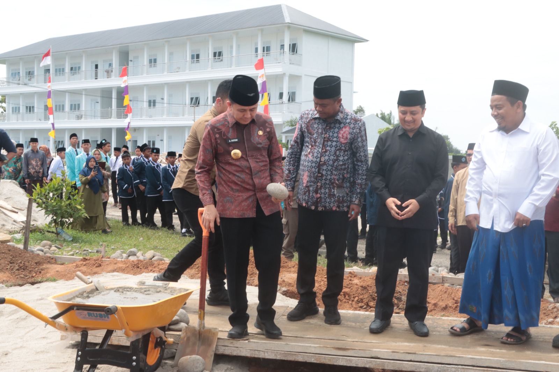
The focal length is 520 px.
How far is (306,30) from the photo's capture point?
113 feet

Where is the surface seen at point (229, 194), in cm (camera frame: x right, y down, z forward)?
(-40, 7, 412)

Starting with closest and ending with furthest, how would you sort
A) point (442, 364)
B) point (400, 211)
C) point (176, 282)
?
point (442, 364) → point (400, 211) → point (176, 282)

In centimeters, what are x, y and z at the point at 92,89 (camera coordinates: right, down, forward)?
(-1580, -811, 4381)

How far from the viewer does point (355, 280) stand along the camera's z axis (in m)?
7.30

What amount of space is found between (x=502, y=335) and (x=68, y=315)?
3.45 m

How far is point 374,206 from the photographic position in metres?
9.30

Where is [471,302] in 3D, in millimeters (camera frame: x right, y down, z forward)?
(1618, 985, 4379)

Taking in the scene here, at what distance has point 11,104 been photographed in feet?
160

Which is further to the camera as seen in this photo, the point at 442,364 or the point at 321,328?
the point at 321,328

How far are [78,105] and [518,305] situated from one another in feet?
149

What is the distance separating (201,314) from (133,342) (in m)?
0.62

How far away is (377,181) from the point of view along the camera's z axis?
4512mm

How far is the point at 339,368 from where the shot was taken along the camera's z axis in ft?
14.6

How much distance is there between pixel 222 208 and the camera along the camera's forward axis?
413cm

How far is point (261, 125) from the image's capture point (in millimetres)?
4262

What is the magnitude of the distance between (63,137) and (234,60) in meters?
18.6

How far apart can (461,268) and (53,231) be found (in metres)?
8.39

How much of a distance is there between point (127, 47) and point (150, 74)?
3808 mm

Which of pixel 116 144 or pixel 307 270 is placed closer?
pixel 307 270

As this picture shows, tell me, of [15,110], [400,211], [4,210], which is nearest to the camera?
[400,211]

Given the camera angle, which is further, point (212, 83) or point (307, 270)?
point (212, 83)

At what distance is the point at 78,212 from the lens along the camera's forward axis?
10.9 metres
